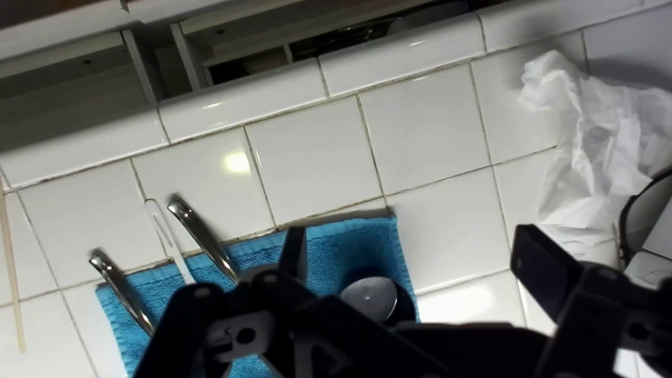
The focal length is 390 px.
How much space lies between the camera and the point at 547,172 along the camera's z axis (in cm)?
38.7

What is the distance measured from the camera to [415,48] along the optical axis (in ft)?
1.192

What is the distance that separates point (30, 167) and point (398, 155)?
34.8 centimetres

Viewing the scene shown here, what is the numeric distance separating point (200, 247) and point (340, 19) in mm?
333

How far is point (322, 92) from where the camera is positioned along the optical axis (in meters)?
0.364

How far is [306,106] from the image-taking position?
366mm

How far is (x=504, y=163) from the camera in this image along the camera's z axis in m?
0.384

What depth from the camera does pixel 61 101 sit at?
0.525 m

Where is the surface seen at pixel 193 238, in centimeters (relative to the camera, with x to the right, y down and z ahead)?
(-14.0, 4.5, 37.4)

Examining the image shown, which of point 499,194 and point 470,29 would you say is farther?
point 499,194

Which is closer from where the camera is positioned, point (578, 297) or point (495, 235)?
point (578, 297)

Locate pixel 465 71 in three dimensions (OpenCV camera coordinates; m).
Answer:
(0.122, -0.116, 0.369)

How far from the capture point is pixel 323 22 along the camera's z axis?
1.634 feet

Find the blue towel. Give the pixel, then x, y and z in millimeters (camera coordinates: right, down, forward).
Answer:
(336, 243), at (-3, 52, 384)

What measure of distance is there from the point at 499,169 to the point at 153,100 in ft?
1.328

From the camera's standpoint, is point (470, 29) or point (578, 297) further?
point (470, 29)

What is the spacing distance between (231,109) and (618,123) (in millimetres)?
362

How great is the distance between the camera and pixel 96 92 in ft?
1.718
